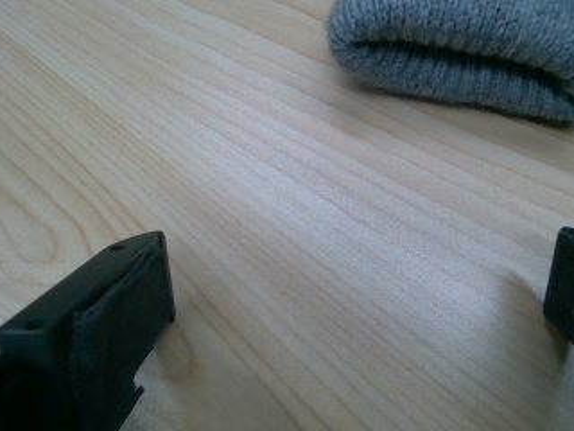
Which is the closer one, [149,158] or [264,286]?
[264,286]

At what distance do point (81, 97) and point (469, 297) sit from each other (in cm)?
13.5

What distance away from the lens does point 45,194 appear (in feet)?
0.387

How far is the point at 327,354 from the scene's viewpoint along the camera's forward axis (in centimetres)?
9.2

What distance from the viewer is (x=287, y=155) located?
0.389 feet

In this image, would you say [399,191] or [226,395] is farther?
[399,191]

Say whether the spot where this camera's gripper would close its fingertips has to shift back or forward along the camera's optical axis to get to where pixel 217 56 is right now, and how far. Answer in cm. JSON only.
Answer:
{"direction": "forward", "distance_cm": 2.9}

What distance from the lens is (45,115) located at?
0.435 ft

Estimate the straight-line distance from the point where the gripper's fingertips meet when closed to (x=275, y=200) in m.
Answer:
0.025

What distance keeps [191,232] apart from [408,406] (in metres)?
0.070

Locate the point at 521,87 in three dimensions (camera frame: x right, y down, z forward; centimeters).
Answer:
(6.9, -3.8, 10.8)

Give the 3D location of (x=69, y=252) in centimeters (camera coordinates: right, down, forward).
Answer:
(-5.8, 1.0, 10.9)

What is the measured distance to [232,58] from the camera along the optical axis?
14.0 centimetres

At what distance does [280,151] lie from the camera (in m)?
0.119

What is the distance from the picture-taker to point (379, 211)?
0.108m

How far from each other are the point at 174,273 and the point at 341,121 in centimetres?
6.7

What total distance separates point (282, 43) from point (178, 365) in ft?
0.363

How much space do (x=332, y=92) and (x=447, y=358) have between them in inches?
3.45

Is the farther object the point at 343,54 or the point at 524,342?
the point at 343,54

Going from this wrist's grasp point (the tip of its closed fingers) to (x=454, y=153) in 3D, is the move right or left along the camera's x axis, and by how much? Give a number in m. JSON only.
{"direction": "right", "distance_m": 0.032}

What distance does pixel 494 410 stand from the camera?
0.083 meters

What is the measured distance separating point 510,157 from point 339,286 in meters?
0.066

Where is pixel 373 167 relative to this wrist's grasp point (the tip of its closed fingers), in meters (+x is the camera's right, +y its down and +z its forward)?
(0.007, -0.021, 0.003)

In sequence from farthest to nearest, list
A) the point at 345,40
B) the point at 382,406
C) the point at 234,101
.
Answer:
the point at 234,101 > the point at 345,40 > the point at 382,406

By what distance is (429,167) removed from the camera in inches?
4.44

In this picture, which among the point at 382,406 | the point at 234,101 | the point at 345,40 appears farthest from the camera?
the point at 234,101

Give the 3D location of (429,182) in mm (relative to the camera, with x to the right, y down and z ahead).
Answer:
(42, -10, 111)
